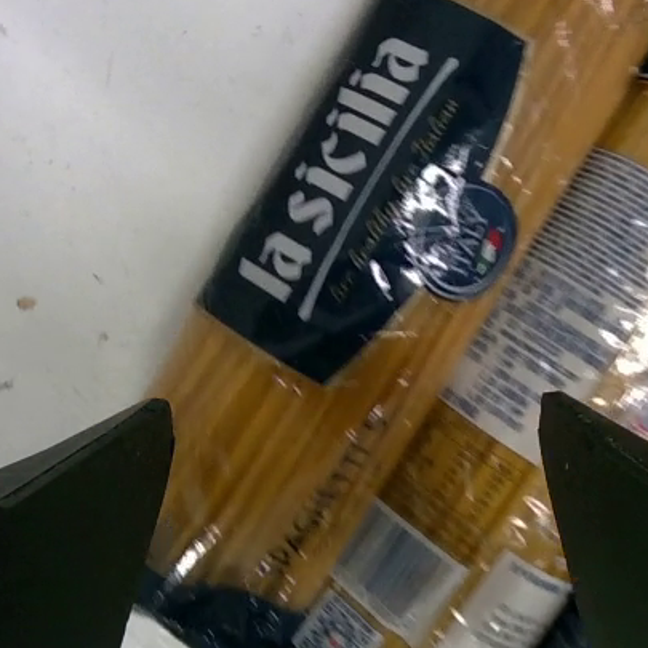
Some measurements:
The estimated width of the dark label at pixel (380, 210) is 65mm.
The dark label at pixel (380, 210) appears at a camera distance of 162mm.
The overall length of the dark label at pixel (380, 210) works out to 102mm.
